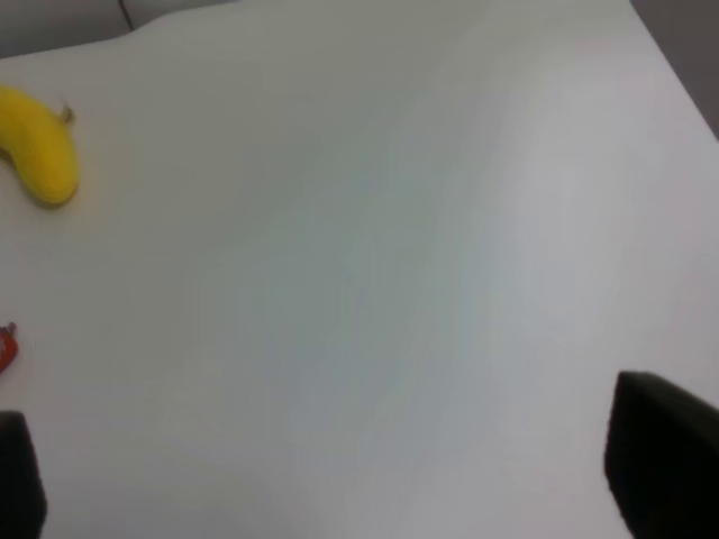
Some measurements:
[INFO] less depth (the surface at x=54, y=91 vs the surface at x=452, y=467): surface at x=452, y=467
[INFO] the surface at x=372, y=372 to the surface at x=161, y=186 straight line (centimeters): 21.4
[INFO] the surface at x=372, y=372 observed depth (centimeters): 40.6
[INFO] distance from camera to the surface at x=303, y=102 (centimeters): 53.3
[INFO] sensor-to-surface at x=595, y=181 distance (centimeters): 47.1
